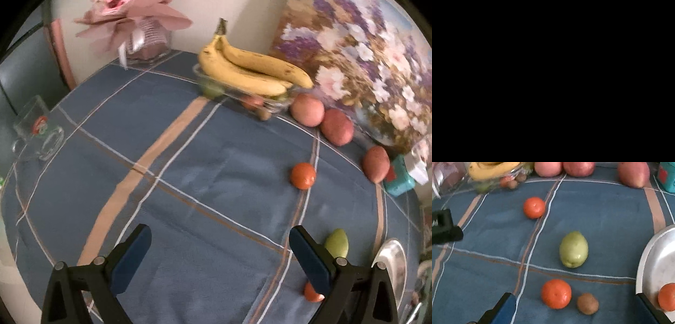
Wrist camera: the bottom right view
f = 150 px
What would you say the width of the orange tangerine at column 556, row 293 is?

3.5 cm

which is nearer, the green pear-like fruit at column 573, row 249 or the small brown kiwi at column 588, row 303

the small brown kiwi

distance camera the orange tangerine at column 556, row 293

15.9 cm

